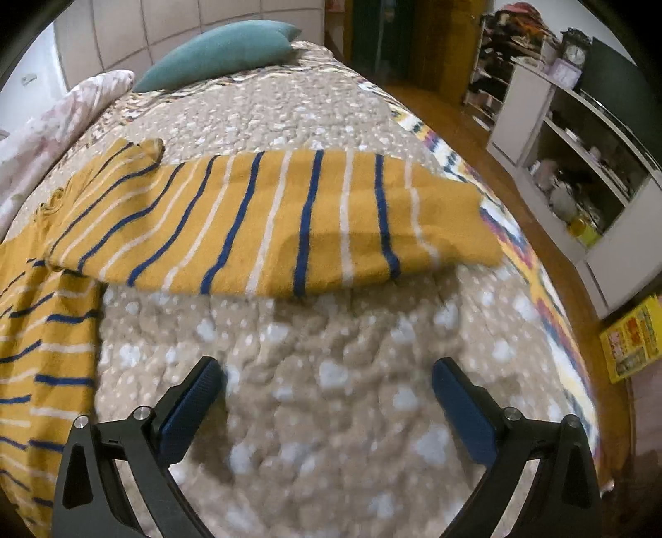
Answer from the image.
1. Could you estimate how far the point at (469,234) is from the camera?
5 inches
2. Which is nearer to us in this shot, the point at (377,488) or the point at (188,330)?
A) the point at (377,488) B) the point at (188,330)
A
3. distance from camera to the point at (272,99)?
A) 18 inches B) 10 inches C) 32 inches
B
